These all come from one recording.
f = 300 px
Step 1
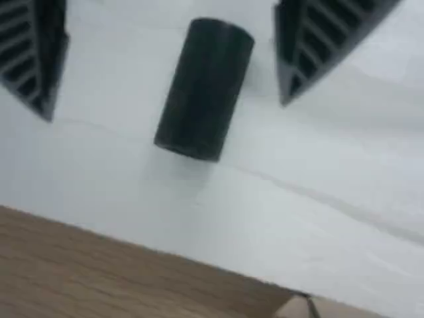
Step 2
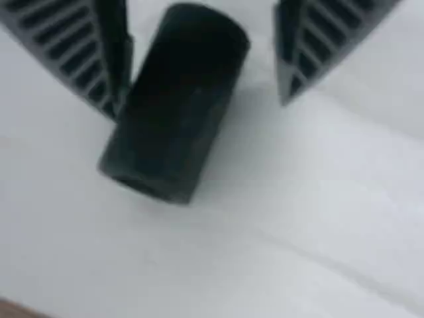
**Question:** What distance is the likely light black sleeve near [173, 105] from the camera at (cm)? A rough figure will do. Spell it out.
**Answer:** Nine centimetres.

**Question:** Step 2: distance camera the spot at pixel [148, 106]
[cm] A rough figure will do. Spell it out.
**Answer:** Nine centimetres.

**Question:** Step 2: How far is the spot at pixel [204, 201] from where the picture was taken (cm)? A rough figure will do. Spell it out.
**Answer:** Fourteen centimetres.

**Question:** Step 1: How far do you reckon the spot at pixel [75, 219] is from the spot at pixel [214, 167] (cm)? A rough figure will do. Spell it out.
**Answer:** Nine centimetres.

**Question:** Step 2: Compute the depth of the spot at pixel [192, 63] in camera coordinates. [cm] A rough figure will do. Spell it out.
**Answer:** Nine centimetres.

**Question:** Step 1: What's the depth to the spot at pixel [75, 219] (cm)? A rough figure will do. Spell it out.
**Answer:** Eighteen centimetres.

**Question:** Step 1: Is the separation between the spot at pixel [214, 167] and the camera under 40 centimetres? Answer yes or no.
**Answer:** Yes.

